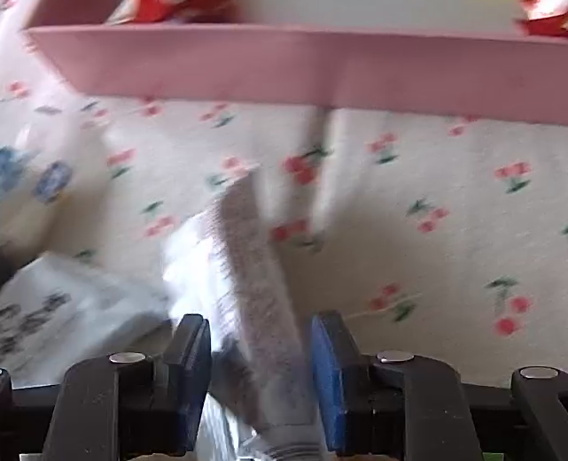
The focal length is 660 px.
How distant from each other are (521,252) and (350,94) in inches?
3.25

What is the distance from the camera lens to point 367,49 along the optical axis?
20.6 centimetres

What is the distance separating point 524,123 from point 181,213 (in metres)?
0.128

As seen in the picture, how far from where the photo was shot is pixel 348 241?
22.0cm

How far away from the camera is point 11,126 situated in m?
0.282

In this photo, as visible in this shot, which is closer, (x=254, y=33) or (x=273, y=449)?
(x=273, y=449)

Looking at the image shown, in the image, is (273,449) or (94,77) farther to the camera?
(94,77)

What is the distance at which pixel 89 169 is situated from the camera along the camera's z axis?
25.8 centimetres

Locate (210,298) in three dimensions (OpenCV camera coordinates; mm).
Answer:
(-15, 15, 139)

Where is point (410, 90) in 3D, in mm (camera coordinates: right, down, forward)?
(44, -48, 222)

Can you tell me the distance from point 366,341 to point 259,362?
85mm

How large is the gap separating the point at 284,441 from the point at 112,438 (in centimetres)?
4.9

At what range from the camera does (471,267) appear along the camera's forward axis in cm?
20.6

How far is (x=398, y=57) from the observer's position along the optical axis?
207mm

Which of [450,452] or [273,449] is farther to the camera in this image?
[273,449]

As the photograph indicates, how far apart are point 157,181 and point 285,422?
0.147m

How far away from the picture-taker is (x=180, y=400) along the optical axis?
0.310ft

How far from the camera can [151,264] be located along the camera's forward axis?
0.231m

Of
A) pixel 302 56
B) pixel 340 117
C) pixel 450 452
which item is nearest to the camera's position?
pixel 450 452

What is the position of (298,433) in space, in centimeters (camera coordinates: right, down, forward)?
(0.3, 3.7, 11.8)

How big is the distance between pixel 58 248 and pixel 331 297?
0.107 metres

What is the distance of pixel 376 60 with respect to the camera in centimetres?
21.0

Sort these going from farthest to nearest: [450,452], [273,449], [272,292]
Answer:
[272,292], [273,449], [450,452]
